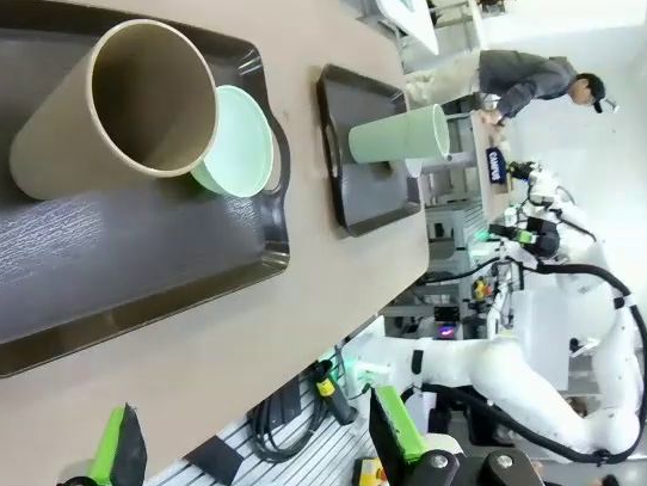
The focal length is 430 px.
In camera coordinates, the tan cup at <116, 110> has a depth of 0.3 m.
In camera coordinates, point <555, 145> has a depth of 4.7 m.
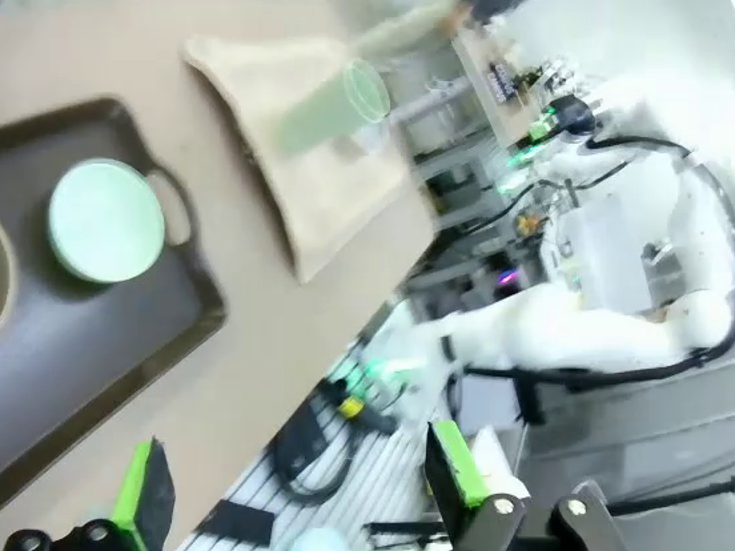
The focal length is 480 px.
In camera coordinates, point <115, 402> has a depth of 0.4 m.
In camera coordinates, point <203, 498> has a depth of 0.5 m.
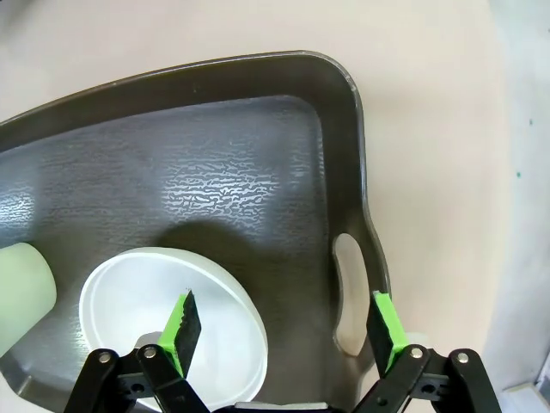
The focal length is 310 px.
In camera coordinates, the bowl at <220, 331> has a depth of 0.2 m.
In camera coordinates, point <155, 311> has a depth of 0.2 m.
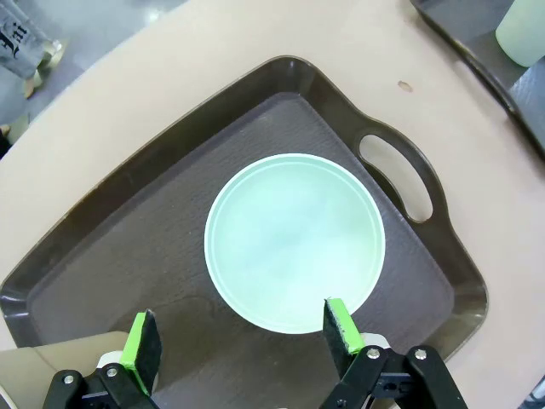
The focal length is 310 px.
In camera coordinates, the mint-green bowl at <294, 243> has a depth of 0.2 m.
